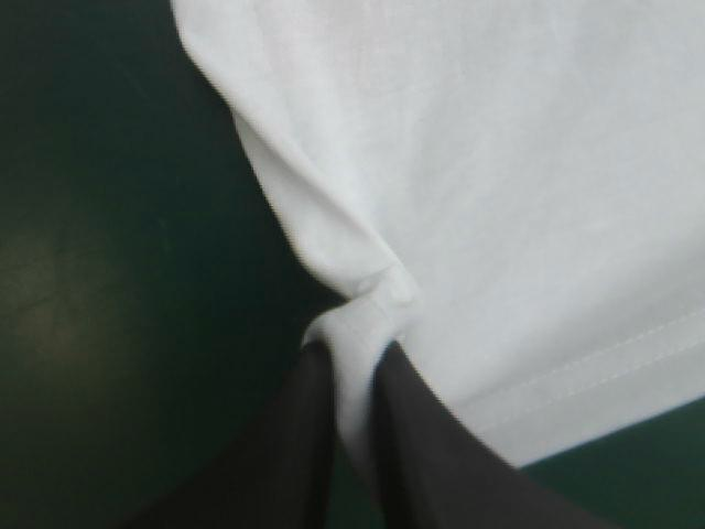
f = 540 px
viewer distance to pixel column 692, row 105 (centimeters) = 17.8
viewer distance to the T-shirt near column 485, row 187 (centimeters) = 17.0
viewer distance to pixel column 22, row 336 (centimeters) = 15.8
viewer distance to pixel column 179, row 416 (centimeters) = 16.6
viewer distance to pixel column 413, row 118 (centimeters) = 16.7
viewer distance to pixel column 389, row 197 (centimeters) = 16.6
